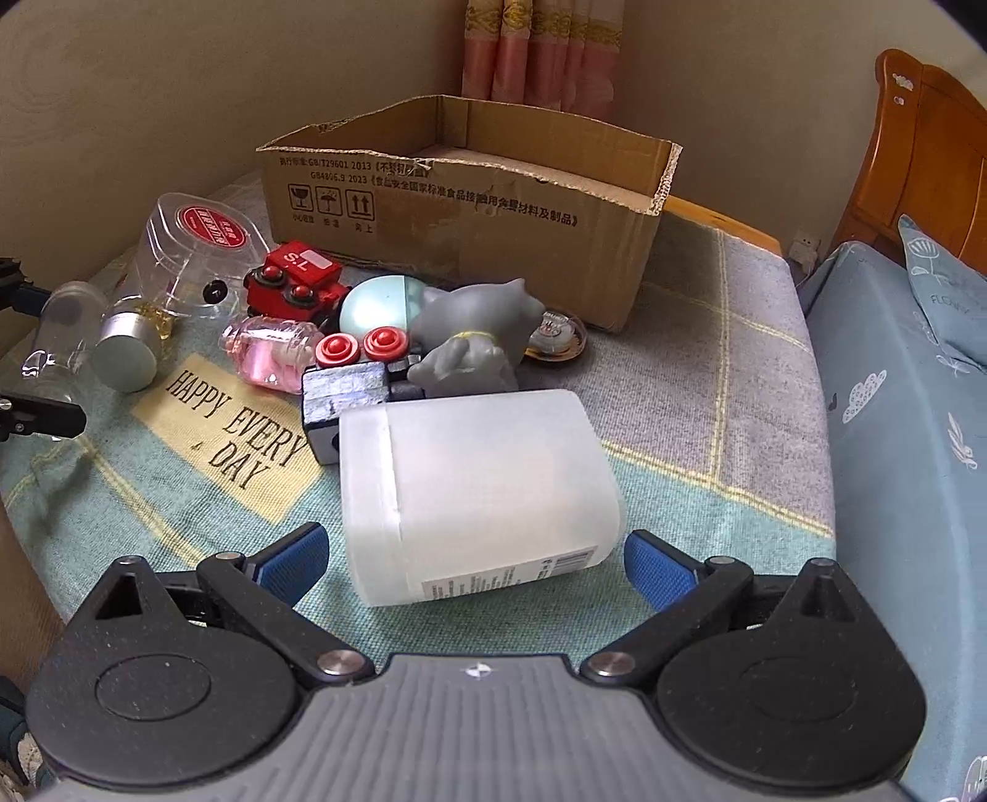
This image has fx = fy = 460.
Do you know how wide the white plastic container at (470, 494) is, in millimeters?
Just about 83 millimeters.
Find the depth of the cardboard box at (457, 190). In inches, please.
The camera is 8.4 inches from the cardboard box at (457, 190).
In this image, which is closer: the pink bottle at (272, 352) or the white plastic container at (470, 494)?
Closer: the white plastic container
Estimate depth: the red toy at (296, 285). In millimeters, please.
Depth: 208 millimeters.
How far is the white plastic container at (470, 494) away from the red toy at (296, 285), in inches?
It's about 5.8 inches.
